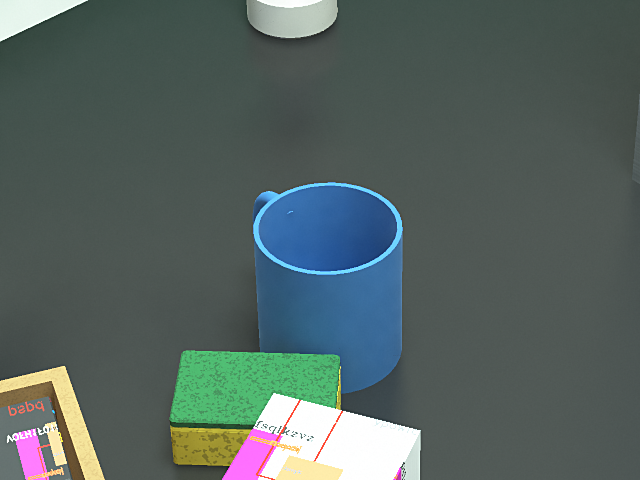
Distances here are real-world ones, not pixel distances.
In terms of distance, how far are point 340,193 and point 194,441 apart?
0.181 meters

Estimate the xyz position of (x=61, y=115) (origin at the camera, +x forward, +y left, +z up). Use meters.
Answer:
(1.442, 0.187, 0.090)

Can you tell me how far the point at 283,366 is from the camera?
1.170 meters

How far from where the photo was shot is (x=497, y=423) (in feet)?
3.874

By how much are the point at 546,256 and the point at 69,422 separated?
0.370 meters

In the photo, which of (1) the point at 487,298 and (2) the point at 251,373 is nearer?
(2) the point at 251,373

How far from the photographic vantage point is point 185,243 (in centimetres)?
132.2

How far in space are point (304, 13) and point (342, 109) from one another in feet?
0.325

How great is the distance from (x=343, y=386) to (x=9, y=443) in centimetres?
30.2

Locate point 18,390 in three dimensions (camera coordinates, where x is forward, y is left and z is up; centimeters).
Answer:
(110.5, 16.7, -8.3)

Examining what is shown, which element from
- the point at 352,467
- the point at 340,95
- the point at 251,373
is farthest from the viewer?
the point at 340,95

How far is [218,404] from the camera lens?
1146 mm

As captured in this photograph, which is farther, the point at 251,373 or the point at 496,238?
the point at 496,238

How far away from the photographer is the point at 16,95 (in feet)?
4.801

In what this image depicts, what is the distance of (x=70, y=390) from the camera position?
43.36 inches

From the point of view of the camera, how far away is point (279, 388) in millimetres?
1155

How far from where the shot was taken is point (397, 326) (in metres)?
1.206
